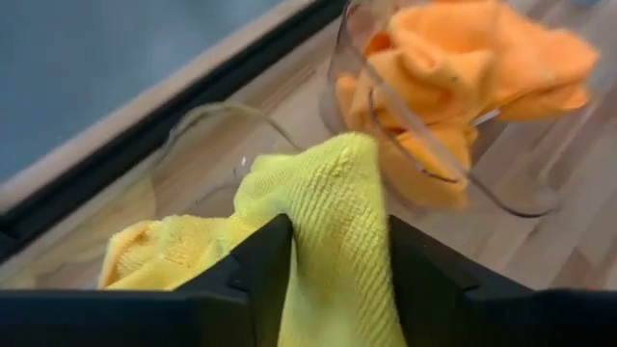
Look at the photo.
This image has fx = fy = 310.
<question>How far is the orange towel at <468, 61> beyond where the jaws currently end, along the gripper axis?
[A] 243 mm
[B] 126 mm</question>
<answer>[B]</answer>
<question>Are my finger tips less than 60 mm off from the bright yellow fluffy microfiber towel at <318, 186>?
[A] Yes
[B] No</question>
<answer>[A]</answer>
<question>what's the side-to-side gap from the fingers to the orange towel at <468, 61>
[A] left 95 mm
[B] right 95 mm</question>
<answer>[B]</answer>
